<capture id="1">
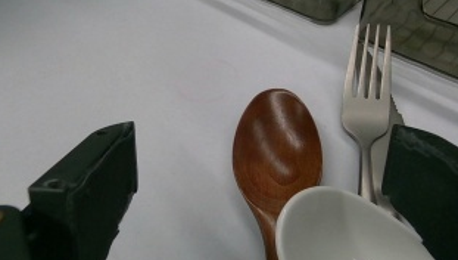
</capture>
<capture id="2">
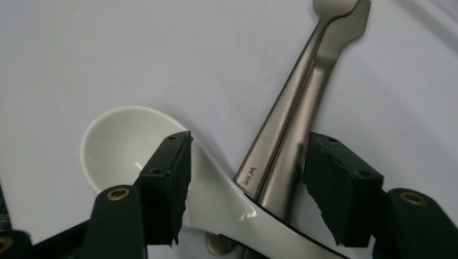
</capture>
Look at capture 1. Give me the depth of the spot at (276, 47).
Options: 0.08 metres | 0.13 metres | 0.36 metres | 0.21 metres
0.21 metres
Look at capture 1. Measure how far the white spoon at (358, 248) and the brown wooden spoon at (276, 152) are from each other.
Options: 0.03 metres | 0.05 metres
0.05 metres
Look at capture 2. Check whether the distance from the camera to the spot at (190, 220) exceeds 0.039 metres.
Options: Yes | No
Yes
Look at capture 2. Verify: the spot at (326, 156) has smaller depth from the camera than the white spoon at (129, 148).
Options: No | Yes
Yes
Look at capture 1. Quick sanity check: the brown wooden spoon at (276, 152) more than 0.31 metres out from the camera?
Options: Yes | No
No
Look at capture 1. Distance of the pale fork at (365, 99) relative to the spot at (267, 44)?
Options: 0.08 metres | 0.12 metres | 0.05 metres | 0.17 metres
0.08 metres
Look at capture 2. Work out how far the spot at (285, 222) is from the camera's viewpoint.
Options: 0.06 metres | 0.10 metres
0.10 metres
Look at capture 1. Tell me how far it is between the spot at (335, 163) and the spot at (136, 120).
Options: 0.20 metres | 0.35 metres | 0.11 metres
0.11 metres
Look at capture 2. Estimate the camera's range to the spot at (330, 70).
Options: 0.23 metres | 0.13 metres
0.13 metres
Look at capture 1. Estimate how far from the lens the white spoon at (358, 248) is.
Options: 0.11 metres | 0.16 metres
0.11 metres
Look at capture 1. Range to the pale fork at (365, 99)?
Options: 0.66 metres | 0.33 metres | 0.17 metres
0.17 metres
